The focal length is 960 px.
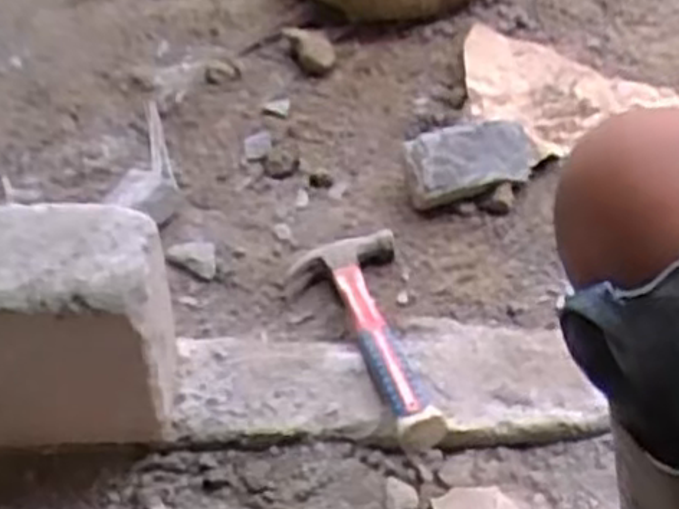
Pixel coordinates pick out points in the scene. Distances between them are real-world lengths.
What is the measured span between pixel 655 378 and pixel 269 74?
0.871 meters

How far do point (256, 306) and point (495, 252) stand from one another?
0.867 feet

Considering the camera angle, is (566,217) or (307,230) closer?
(566,217)

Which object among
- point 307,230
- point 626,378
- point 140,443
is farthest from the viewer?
point 307,230

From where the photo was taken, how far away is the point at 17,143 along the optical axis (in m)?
1.199

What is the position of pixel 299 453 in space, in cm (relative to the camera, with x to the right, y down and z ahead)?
(-3.3, 17.3, 83.6)

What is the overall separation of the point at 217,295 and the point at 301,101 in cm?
34.0

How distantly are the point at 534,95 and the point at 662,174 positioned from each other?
72.1 cm

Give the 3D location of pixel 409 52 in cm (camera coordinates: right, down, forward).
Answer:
(9.5, -27.2, 128.4)

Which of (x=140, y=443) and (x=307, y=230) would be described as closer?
(x=140, y=443)

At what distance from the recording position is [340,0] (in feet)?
4.360

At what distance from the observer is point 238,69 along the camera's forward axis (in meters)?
1.286

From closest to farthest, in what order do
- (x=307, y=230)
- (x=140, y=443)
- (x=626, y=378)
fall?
1. (x=626, y=378)
2. (x=140, y=443)
3. (x=307, y=230)

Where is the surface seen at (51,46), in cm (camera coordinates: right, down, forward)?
(-39.3, -28.5, 133.3)

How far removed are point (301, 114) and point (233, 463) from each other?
528 mm

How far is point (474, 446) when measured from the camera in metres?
0.842

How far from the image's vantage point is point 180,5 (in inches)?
55.01

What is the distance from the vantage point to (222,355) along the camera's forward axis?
0.886m

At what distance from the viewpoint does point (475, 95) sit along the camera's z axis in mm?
1162

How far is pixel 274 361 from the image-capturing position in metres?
0.877

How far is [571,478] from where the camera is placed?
32.93 inches

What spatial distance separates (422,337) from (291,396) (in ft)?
0.459
